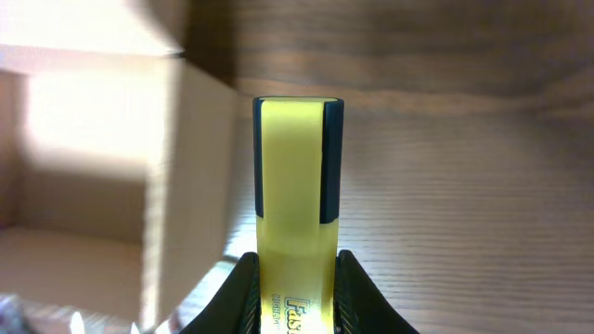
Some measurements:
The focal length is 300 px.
Camera-to-pixel (404, 300) range (cm)? Say it as you would aloud.
twenty-three centimetres
From the camera, how far is pixel (570, 138) (cm)? Say it as you would aloud.
twenty-one centimetres
How far does the camera sit from pixel (444, 93) (cm)? Say it as you would aloud.
twenty-two centimetres
